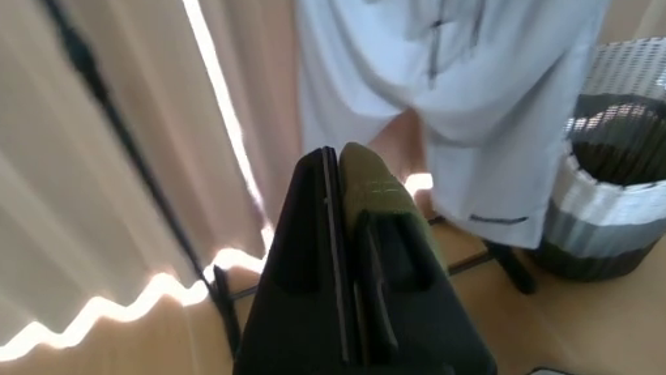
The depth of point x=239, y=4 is 749 millimetres.
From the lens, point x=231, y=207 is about 1104 millimetres away.
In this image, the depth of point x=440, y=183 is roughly 1001 millimetres.
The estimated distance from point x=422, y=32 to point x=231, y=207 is 640 millimetres.
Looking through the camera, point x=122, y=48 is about 720 millimetres away.
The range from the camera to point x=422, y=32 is 743 millimetres.
